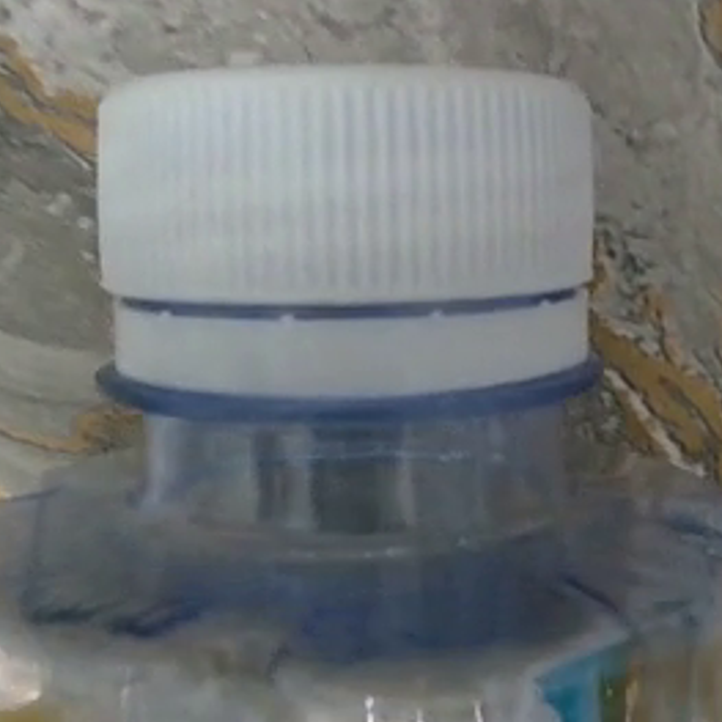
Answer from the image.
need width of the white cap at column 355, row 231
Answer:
About 2.2 cm
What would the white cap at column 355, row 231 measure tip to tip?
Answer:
About 3.8 cm
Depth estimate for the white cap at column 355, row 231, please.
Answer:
About 7.2 cm
